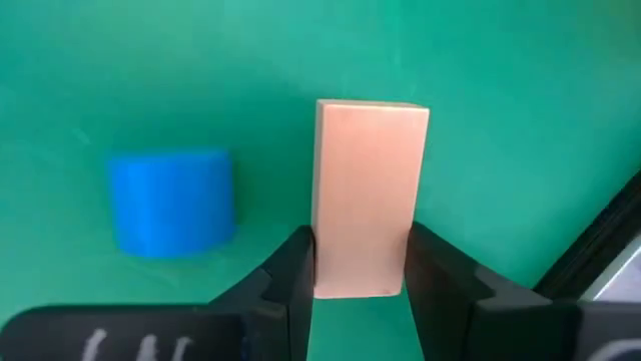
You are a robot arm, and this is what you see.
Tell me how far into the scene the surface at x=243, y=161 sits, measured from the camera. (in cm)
11.5 cm

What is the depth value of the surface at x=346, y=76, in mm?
117 mm

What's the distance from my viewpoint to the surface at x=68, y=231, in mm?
106 mm

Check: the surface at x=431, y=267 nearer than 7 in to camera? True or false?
true

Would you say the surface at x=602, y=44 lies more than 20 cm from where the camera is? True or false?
false

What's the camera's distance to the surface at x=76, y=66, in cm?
9.7 cm

